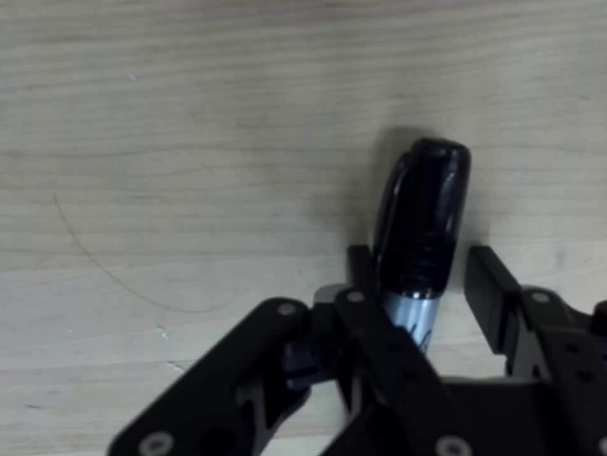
Question: i need the depth for point (146, 263)
(in m)
Answer: 0.171 m

Question: Give me the depth of point (506, 231). (in m)
Answer: 0.163 m

Question: Estimate the distance from the camera to point (492, 396). (in m)
Answer: 0.089 m

